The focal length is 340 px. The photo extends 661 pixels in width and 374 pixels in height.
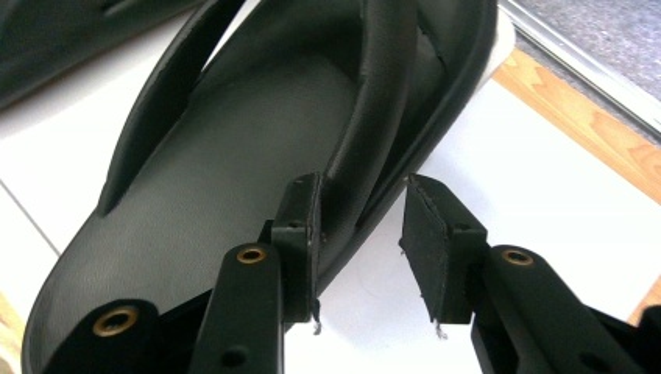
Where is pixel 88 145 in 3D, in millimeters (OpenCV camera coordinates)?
(-249, -42, 346)

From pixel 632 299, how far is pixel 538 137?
0.564ft

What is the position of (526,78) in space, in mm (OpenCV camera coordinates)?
(225, -124, 385)

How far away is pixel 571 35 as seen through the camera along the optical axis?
106.4cm

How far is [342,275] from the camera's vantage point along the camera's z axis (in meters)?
0.321

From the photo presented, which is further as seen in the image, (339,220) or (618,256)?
(618,256)

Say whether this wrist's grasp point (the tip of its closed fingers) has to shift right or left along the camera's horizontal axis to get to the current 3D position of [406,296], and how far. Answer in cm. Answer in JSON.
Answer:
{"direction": "right", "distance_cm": 6.2}

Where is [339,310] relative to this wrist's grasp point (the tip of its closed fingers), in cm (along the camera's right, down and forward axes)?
(0.0, 10.9, 20.1)

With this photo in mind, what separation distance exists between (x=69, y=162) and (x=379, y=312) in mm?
345

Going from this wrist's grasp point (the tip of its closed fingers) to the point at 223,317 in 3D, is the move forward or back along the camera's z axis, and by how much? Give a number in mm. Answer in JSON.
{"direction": "back", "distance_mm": 58}

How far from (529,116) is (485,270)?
1.140 ft

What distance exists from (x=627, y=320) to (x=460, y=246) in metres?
0.359

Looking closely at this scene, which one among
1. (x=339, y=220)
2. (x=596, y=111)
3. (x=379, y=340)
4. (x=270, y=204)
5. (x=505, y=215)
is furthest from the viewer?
(x=596, y=111)

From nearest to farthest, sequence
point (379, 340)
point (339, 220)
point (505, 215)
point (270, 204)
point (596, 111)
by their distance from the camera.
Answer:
point (339, 220), point (270, 204), point (379, 340), point (505, 215), point (596, 111)

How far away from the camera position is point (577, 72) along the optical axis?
1.019m

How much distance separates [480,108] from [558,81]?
0.371ft

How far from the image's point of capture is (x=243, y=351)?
1.90 inches

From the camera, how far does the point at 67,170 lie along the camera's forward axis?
0.344 metres

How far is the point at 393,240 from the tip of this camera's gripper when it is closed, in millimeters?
226

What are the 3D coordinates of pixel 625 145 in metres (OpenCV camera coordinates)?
(0.321, -0.044, 0.365)

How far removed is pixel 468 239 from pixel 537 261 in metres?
0.013

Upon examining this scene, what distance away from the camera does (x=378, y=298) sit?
1.035 feet

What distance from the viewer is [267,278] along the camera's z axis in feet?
0.209

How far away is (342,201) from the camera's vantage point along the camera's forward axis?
0.358 feet

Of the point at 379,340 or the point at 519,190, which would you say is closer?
the point at 379,340

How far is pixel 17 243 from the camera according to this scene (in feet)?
1.066
